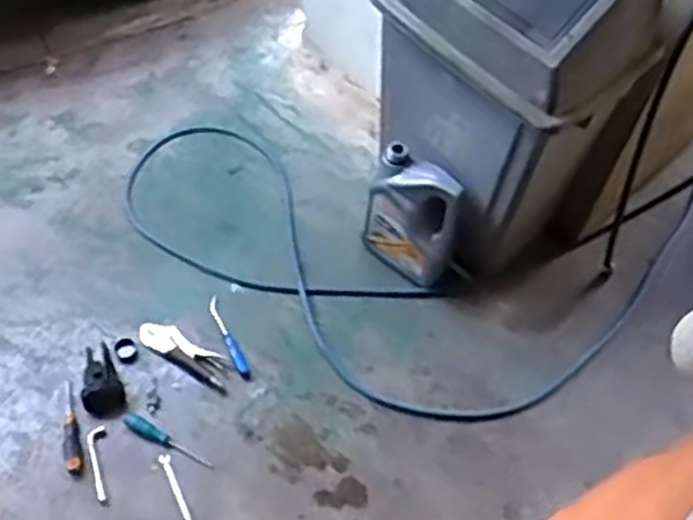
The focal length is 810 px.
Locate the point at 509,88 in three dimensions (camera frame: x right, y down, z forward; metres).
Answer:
(0.256, -0.270, 1.287)

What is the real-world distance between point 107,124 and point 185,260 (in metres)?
0.495

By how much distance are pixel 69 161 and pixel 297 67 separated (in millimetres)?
650

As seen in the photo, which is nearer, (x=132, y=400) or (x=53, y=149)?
(x=132, y=400)

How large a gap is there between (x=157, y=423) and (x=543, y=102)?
0.910 meters

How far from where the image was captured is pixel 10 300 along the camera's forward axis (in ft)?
5.445

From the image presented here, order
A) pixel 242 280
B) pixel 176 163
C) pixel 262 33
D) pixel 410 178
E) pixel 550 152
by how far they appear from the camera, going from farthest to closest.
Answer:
pixel 262 33 > pixel 176 163 > pixel 242 280 > pixel 410 178 > pixel 550 152

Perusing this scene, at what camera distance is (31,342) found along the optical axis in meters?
1.611

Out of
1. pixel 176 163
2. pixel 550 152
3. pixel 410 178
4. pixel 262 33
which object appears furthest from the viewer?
pixel 262 33

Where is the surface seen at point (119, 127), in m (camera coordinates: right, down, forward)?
(-0.569, -0.331, 2.010)

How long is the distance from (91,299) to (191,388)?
11.95 inches

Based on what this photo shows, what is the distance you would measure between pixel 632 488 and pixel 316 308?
1275mm

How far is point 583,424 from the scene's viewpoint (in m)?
1.607

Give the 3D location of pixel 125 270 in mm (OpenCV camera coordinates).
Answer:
(-476, 22, 1727)

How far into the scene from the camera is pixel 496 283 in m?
1.736

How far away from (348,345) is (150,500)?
0.489 meters

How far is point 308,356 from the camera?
164.8 cm

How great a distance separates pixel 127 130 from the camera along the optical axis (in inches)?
78.86

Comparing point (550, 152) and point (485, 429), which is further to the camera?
point (485, 429)

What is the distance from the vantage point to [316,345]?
1656 millimetres

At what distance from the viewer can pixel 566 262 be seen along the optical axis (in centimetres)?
175.4

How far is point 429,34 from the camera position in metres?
1.336
